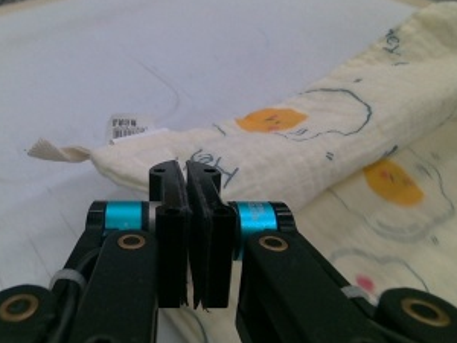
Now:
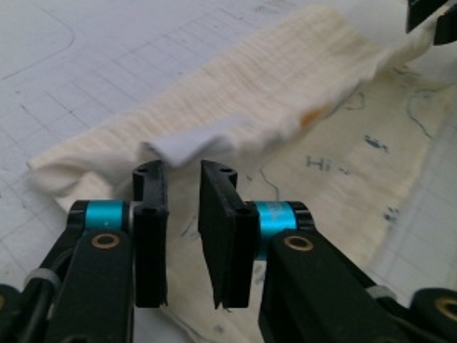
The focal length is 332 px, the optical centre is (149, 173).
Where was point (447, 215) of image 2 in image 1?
out of view
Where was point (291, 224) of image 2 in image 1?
on the gripper
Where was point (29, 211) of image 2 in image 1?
hidden
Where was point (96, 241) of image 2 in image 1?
on the gripper
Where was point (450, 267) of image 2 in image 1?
out of view
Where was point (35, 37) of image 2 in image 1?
[138, 99]
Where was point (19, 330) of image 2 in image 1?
on the gripper
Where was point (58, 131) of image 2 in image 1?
hidden
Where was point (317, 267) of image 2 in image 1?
on the gripper
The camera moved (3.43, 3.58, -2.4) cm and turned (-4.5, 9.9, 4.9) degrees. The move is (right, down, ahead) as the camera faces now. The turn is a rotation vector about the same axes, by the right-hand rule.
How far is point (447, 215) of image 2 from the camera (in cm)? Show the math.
Same point in image 1: out of view, so can't triangulate
Depth by eye ≈ 18.9 cm
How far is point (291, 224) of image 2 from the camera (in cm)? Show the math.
Same point in image 1: it moves with the camera, so can't triangulate
Depth by eye ≈ 7.8 cm
